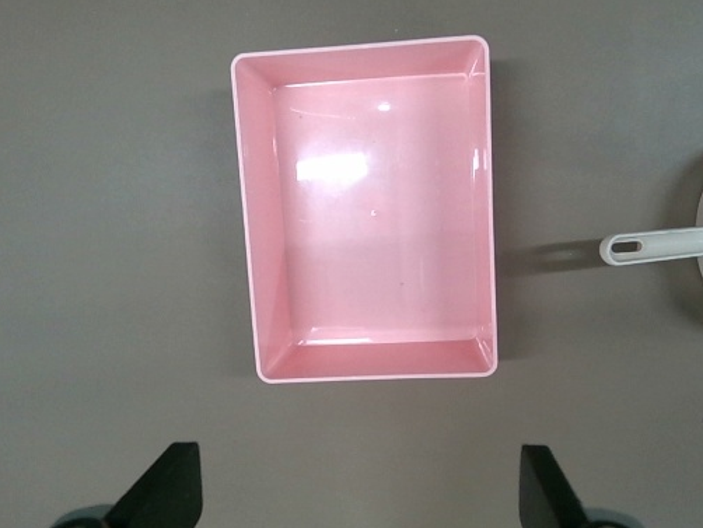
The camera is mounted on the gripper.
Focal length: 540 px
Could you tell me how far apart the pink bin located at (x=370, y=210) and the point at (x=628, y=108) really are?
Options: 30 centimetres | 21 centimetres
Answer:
30 centimetres
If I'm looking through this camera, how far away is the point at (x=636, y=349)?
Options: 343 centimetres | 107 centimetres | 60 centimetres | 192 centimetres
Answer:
60 centimetres
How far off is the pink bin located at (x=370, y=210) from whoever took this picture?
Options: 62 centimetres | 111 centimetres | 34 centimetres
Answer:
62 centimetres
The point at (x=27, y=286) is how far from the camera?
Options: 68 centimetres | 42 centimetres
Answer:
68 centimetres
